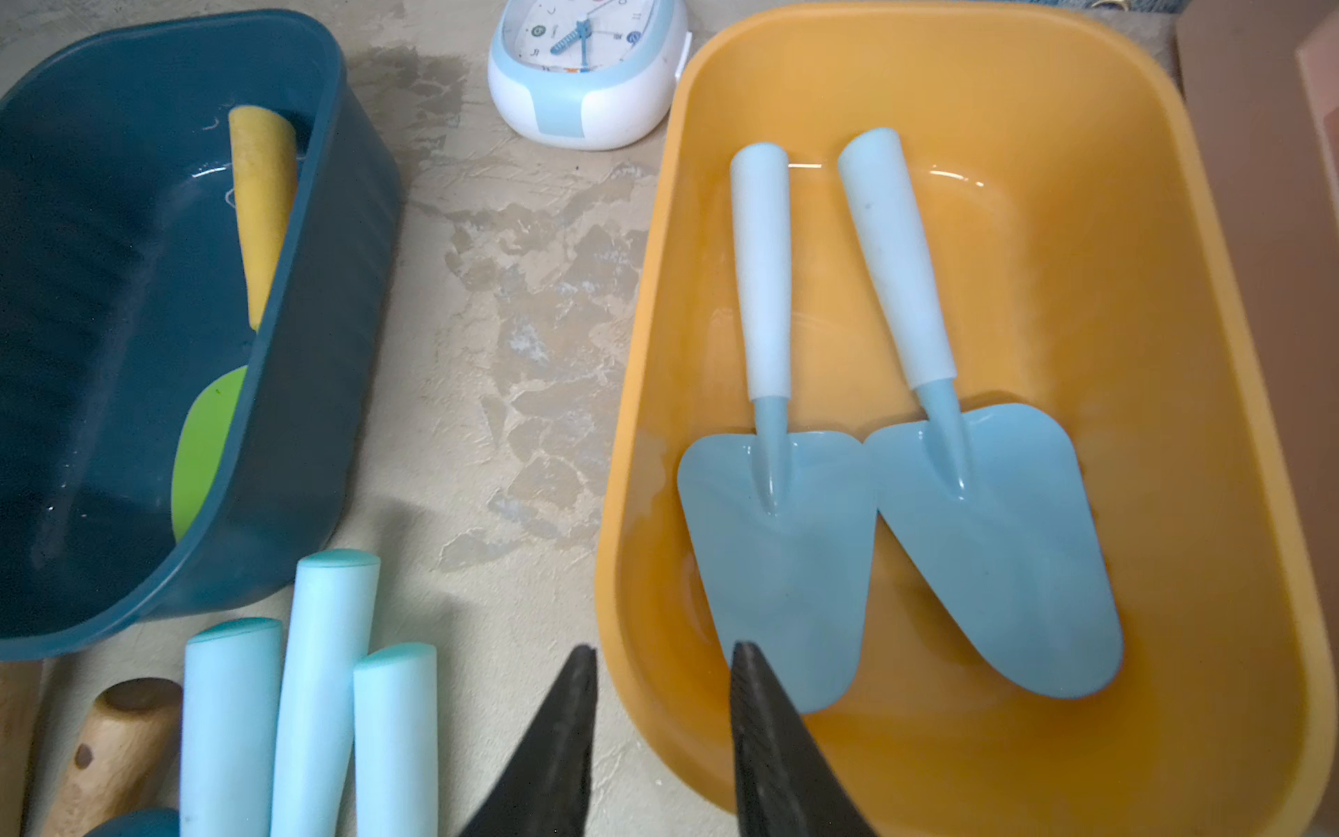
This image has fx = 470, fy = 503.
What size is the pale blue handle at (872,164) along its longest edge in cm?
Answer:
10.1 cm
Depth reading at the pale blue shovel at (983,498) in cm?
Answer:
16.6 cm
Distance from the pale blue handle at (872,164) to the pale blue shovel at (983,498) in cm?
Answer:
13.2 cm
